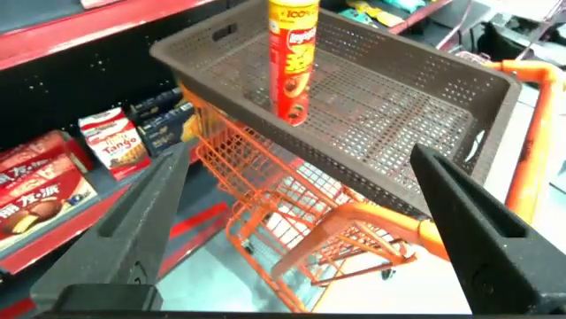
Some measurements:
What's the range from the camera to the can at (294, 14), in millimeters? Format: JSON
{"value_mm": 336}
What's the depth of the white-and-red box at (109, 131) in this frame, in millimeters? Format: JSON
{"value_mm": 638}
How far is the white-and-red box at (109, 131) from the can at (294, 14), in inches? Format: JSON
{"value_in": 20.0}
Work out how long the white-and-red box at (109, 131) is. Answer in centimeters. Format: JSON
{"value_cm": 15.7}
